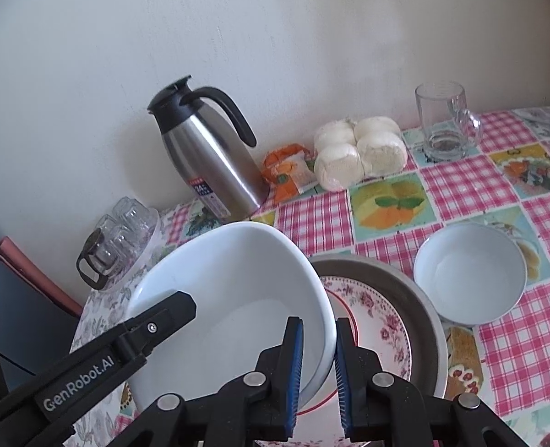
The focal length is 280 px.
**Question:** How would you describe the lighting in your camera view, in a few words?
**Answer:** Soft, fairly even indoor light.

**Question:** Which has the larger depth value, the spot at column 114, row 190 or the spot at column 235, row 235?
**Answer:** The spot at column 114, row 190 is deeper.

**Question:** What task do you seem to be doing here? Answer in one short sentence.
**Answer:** I seem to be moving a white bowl at the stack of dishes in the metal pan.

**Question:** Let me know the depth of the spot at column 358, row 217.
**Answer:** It's about 389mm away.

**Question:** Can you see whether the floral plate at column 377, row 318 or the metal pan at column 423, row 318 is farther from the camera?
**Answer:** The floral plate, by depth.

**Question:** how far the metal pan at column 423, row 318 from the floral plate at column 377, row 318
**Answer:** That's roughly 47mm.

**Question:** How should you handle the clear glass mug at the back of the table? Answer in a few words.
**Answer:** Grip it gently and keep it upright.

